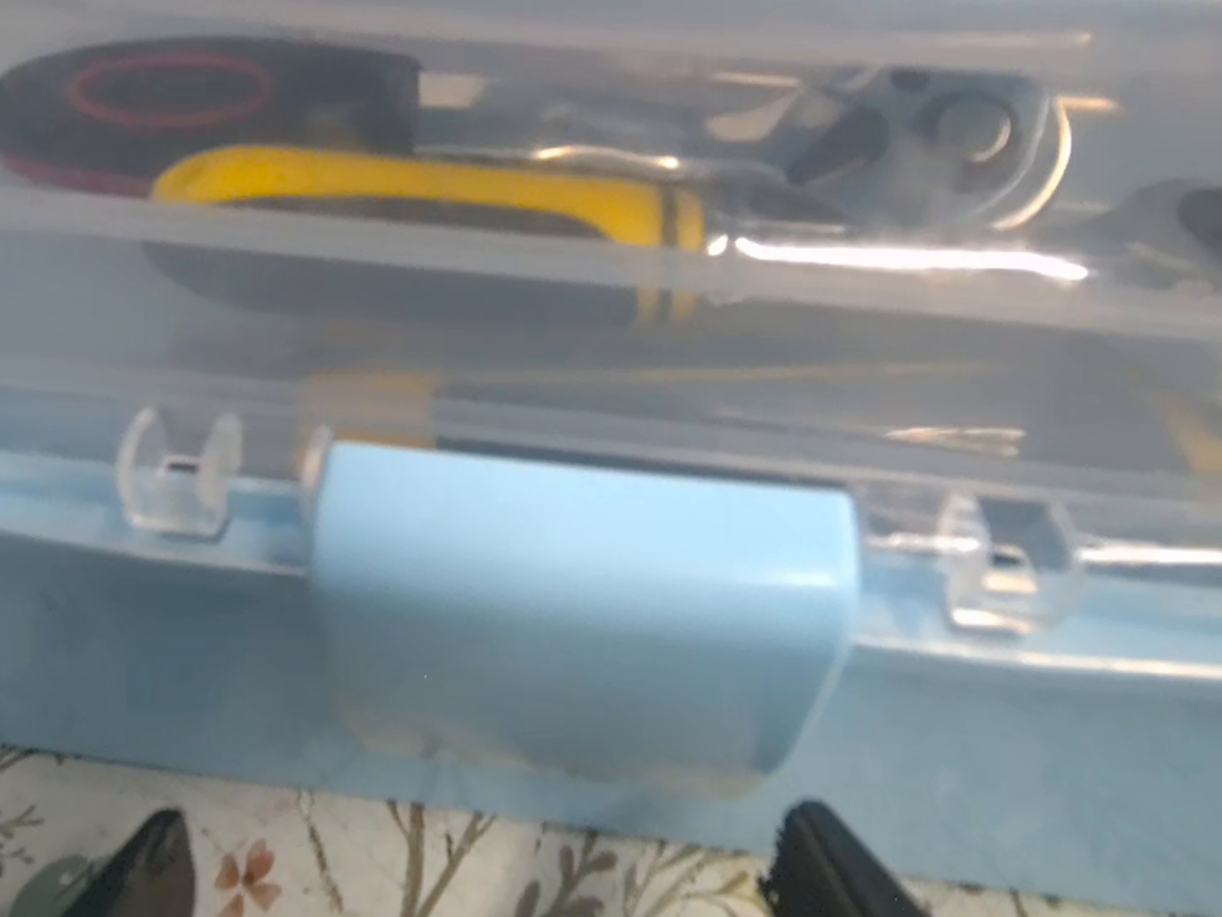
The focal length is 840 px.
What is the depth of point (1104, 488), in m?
0.08
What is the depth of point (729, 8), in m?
0.07
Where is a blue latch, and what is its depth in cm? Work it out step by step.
Pixel: (581, 613)
Edges: (313, 595), (850, 649)
Size in the image = sqrt((850 - 313)**2 + (649 - 595)**2) = 540 px
True size ~ 4.8 cm
Depth = focal length * true size / size in the image = 840 * 4.8 / 540 = 7.5 cm
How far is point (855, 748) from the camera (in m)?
0.10
